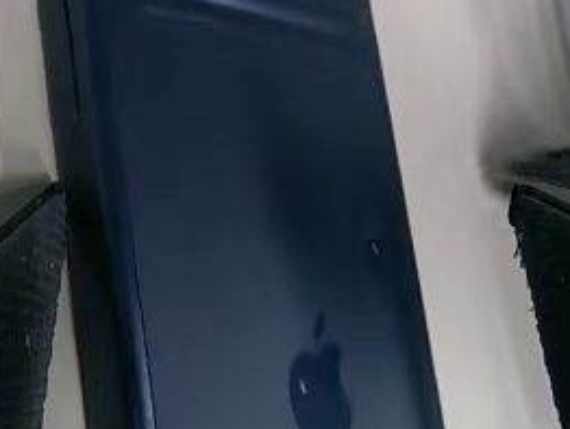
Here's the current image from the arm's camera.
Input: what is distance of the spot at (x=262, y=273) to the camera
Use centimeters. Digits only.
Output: 12.2
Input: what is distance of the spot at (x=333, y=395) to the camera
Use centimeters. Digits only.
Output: 13.3
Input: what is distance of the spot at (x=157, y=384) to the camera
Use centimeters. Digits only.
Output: 10.1
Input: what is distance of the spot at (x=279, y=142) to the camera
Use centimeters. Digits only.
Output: 13.0
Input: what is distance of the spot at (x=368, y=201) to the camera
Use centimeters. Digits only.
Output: 14.9
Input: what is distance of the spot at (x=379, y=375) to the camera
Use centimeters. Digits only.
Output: 14.3
